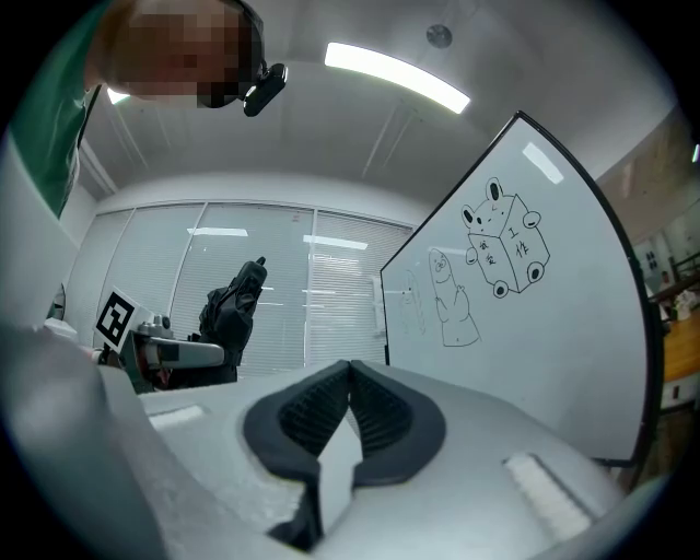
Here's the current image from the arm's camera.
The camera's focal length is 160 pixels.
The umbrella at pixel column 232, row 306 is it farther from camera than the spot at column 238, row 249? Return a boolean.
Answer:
False
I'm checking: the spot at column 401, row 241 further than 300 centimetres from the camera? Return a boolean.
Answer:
False
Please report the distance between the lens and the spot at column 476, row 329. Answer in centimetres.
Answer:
About 46.0 centimetres
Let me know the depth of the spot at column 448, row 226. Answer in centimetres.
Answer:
About 60.7 centimetres
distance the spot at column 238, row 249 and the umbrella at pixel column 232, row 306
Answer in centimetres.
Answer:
About 131.4 centimetres
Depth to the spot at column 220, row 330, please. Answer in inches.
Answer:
About 6.4 inches
